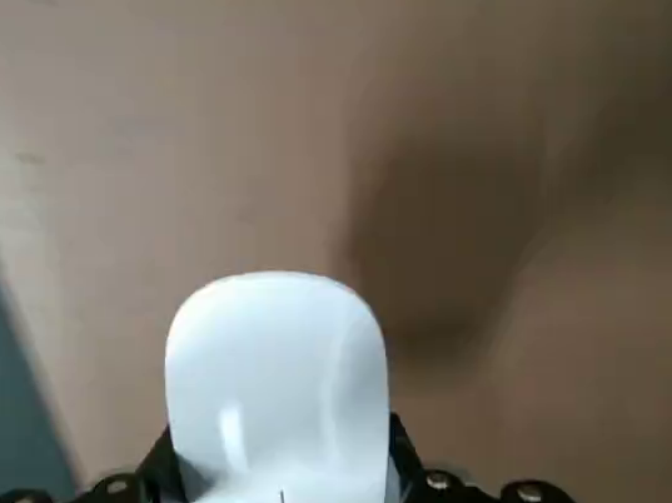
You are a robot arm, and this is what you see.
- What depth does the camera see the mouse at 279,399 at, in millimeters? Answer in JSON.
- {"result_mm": 123}
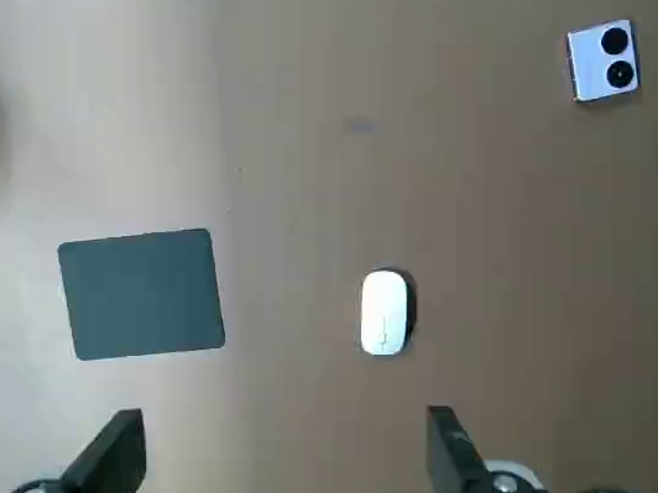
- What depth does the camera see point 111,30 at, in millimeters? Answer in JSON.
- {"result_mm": 596}
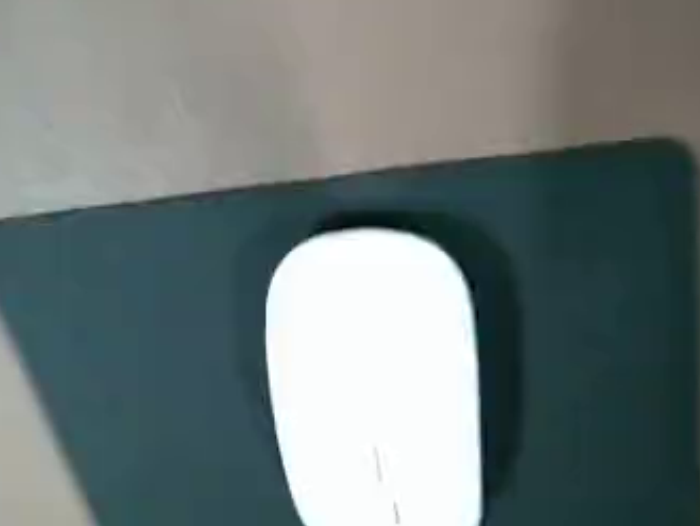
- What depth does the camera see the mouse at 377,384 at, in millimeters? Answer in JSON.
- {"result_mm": 239}
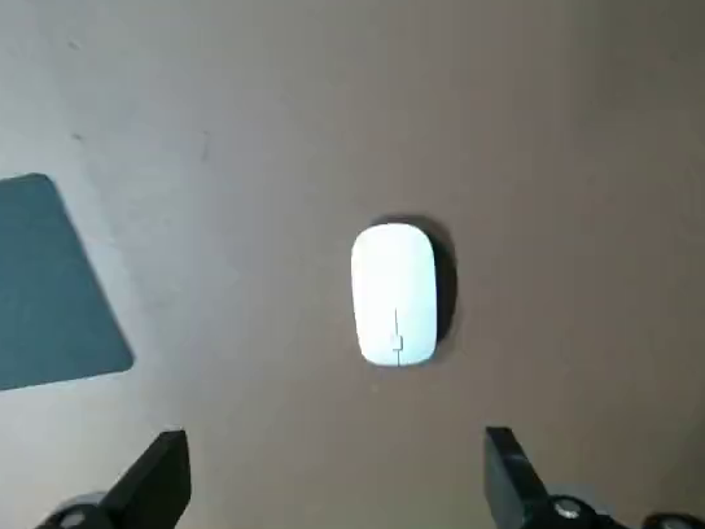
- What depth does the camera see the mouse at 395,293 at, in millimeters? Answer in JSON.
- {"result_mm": 360}
